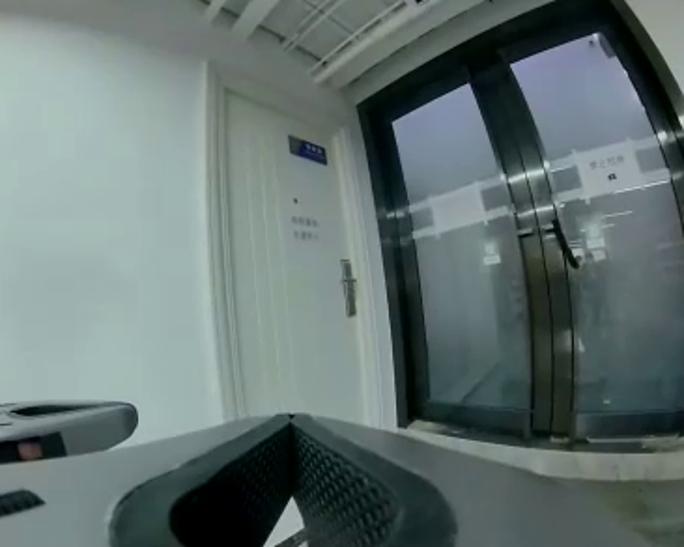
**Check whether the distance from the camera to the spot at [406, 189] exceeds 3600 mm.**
no

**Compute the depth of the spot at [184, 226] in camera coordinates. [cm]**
92.6 cm

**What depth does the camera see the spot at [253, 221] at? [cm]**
120.8 cm

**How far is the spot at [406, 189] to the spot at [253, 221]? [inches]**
45.9 in

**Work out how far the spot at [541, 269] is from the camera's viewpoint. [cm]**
140.0 cm

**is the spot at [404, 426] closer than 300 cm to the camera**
yes

